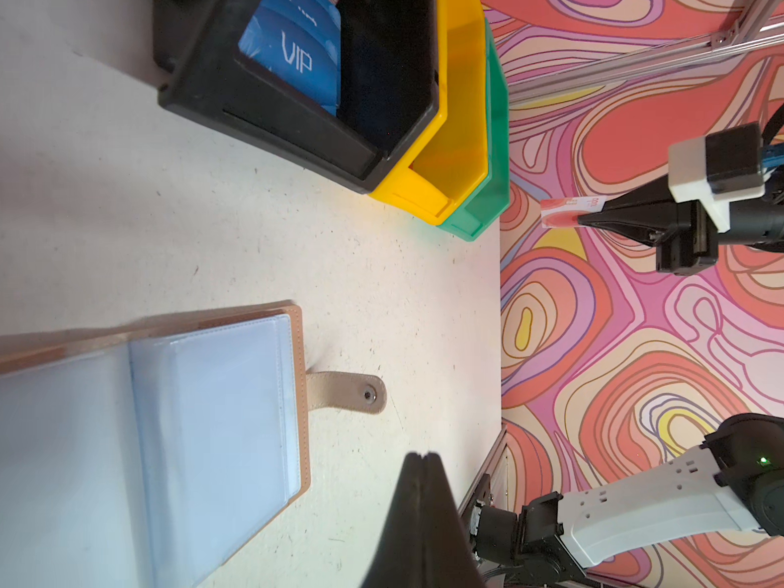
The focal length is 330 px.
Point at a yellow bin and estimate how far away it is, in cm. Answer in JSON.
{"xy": [415, 181], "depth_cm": 24.6}
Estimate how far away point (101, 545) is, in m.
0.11
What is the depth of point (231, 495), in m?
0.15
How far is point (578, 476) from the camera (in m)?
0.72
